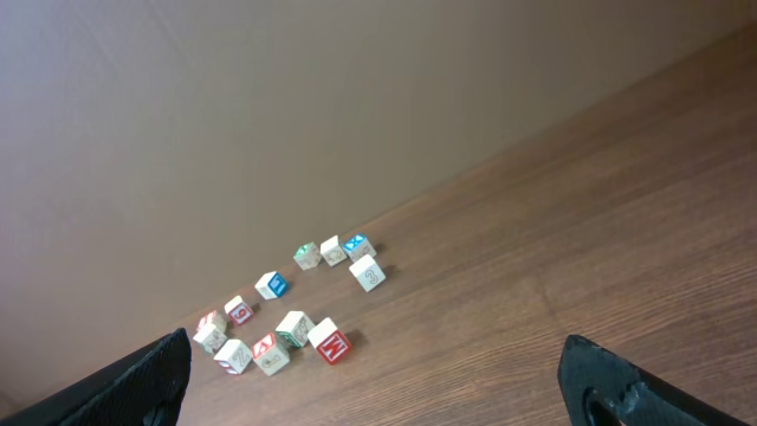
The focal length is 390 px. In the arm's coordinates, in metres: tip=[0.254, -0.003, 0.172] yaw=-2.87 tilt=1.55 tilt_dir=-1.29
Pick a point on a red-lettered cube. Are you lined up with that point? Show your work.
Red-lettered cube: pixel (332, 344)
Going straight down, the gripper lands: below the image
Error right in the image ≈ -0.146 m
Error up in the image ≈ 0.219 m
Image right, in the arm's axes = (cos(yaw), sin(yaw)) = (cos(-2.87), sin(-2.87)) = (-0.963, -0.268)
Image up, in the arm's axes = (-sin(yaw), cos(yaw)) = (0.268, -0.963)
Move = error right × image right + error up × image up = -0.146 × (-0.963, -0.268) + 0.219 × (0.268, -0.963) = (0.199, -0.172) m
Target = tip + move = (0.254, -0.003) + (0.199, -0.172) = (0.453, -0.175) m
Length of the move = √(0.199² + (-0.172)²) = 0.263 m
Lined up (within 0.02 m)? 0.263 ≥ 0.02, so no
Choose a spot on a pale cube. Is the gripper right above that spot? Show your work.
Pale cube: pixel (367, 271)
Going straight down, the gripper lands: below the image
Error right in the image ≈ -0.104 m
Error up in the image ≈ 0.311 m
Image right, in the arm's axes = (cos(yaw), sin(yaw)) = (cos(-2.87), sin(-2.87)) = (-0.963, -0.268)
Image up, in the arm's axes = (-sin(yaw), cos(yaw)) = (0.268, -0.963)
Move = error right × image right + error up × image up = -0.104 × (-0.963, -0.268) + 0.311 × (0.268, -0.963) = (0.183, -0.272) m
Target = tip + move = (0.254, -0.003) + (0.183, -0.272) = (0.437, -0.275) m
Length of the move = √(0.183² + (-0.272)²) = 0.328 m
Lined up (within 0.02 m)? 0.328 ≥ 0.02, so no
